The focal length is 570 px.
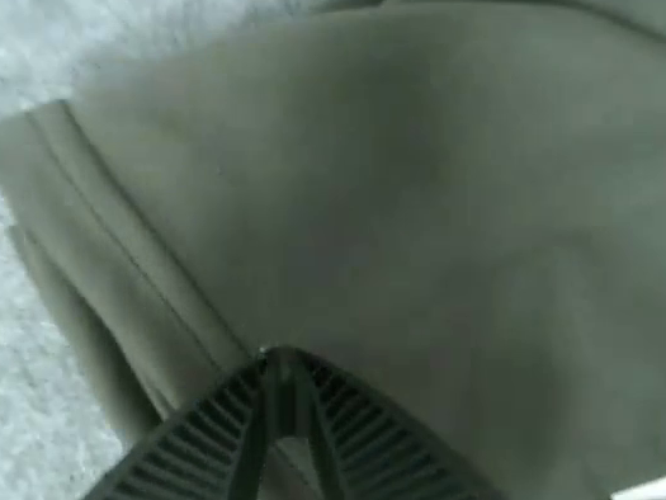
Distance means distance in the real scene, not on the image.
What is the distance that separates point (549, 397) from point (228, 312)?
8.4 centimetres

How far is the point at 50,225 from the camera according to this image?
0.146 meters

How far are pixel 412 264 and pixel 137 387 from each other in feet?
0.252

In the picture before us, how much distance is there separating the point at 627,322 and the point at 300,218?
0.085 meters

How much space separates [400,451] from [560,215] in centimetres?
7.7

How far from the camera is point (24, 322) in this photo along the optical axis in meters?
0.160

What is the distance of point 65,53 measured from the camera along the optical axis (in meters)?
0.160

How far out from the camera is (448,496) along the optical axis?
84mm

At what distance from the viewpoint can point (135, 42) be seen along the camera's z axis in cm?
15.9

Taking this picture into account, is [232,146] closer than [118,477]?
No

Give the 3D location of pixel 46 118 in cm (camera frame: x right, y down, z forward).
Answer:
(-7.4, -3.4, 15.0)

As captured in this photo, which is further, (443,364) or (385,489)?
(443,364)

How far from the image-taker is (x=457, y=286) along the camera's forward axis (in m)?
0.145

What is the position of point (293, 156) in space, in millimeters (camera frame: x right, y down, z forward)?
(-10, -24, 146)

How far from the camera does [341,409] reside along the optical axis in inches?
4.26

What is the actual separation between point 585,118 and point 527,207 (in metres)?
0.025

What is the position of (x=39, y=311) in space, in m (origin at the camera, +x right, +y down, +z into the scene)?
(-0.082, 0.017, 0.160)

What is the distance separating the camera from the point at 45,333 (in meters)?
0.160

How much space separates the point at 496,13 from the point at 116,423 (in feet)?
0.458

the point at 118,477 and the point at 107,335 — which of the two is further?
the point at 107,335

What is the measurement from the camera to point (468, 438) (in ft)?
0.471
